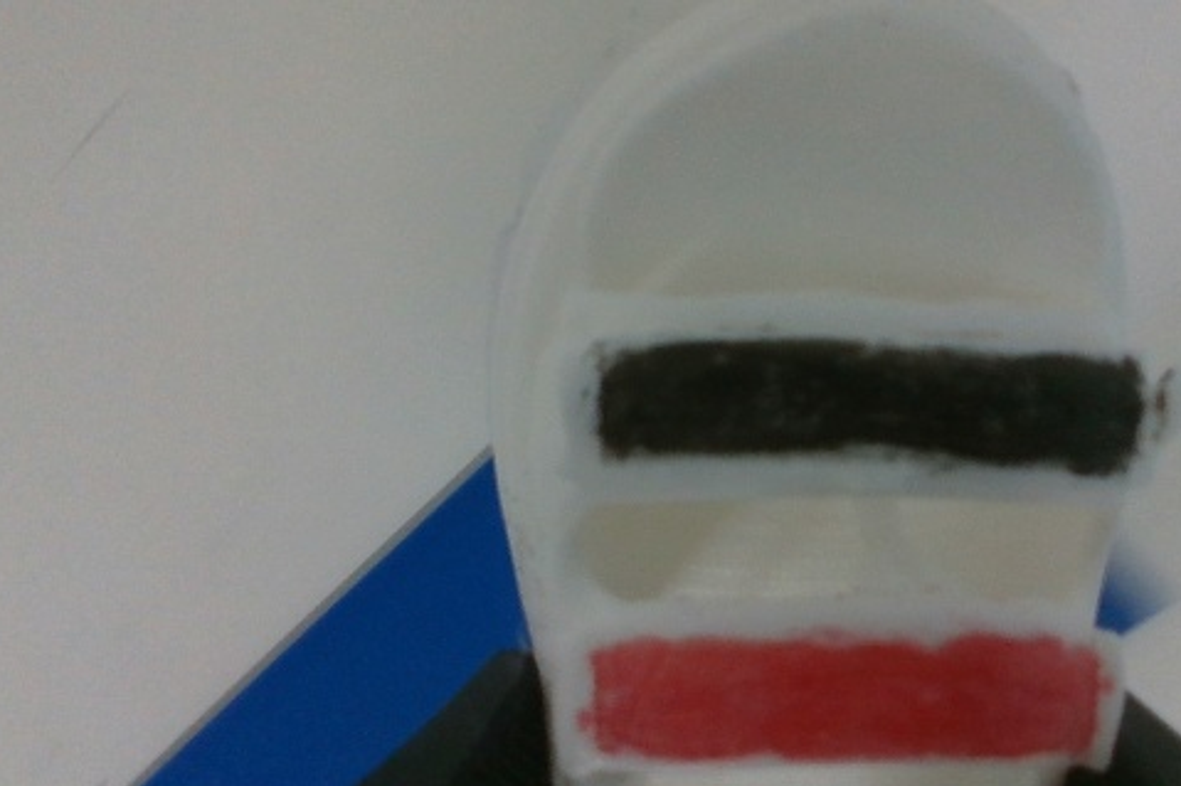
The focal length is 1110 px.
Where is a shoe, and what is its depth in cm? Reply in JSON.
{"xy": [834, 494], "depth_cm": 8.8}
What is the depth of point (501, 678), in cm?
10.8
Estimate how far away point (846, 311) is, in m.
0.090
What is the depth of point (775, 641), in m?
0.087
